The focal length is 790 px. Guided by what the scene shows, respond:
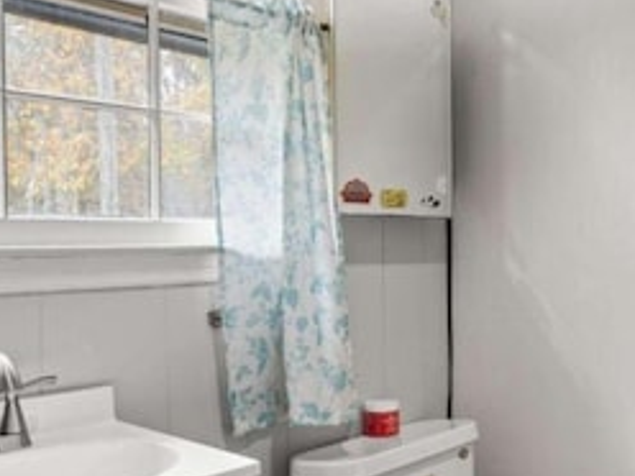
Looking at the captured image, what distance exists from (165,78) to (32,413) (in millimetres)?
690

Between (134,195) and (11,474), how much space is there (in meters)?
0.57

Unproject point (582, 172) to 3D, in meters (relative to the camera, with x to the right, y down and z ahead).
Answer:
(0.65, -0.16, 1.86)

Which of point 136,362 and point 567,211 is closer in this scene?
point 136,362

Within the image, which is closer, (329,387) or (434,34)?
(329,387)

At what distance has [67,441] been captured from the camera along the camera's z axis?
1.37 meters

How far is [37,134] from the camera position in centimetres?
150

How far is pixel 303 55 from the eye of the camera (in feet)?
5.57

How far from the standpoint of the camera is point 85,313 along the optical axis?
149 cm

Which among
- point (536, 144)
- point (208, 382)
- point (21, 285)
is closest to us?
point (21, 285)

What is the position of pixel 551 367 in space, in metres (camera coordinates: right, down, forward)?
(0.59, 0.33, 1.92)

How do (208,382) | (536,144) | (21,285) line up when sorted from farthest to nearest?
(536,144), (208,382), (21,285)

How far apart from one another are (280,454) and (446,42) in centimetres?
110

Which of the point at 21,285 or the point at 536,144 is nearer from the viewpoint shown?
the point at 21,285

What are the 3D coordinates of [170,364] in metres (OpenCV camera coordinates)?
(-0.28, 0.25, 1.60)

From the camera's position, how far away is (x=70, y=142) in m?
1.54

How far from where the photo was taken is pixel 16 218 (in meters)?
1.44

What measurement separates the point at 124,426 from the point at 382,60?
0.98 meters

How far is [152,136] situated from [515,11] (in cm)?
98

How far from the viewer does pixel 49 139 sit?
4.99ft

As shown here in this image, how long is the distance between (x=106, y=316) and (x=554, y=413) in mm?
1088

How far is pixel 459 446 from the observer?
1802 mm

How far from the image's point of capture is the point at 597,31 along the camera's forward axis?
6.04 feet
